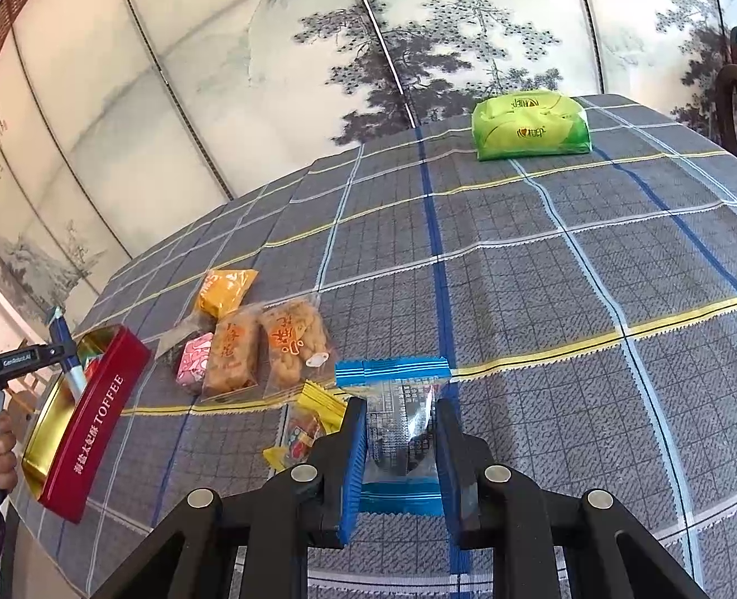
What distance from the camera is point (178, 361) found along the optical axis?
0.952ft

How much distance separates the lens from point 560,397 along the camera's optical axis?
147mm

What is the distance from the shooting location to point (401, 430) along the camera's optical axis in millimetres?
109

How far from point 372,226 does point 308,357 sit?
17.0 cm

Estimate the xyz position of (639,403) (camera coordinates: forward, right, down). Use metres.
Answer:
(0.123, 0.131, 0.049)

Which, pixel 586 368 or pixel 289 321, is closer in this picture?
pixel 586 368

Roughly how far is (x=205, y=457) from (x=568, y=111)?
47.4 cm

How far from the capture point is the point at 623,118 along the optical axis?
13.83 inches

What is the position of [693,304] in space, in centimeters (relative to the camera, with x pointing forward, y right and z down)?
(13.9, 19.7, -0.1)

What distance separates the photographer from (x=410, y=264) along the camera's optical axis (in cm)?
27.2

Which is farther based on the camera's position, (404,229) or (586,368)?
(404,229)

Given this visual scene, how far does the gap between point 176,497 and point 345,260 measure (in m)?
0.244

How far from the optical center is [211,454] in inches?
8.11

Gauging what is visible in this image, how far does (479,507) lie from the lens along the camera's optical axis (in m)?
0.065

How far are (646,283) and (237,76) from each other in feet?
2.714

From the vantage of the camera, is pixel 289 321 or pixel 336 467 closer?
pixel 336 467

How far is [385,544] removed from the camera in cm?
12.9

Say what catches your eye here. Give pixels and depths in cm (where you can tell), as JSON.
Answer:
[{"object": "yellow candy packet", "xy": [307, 426], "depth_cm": 16.7}, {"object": "tin", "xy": [92, 415]}, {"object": "green tissue pack", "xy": [530, 125], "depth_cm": 31.1}]
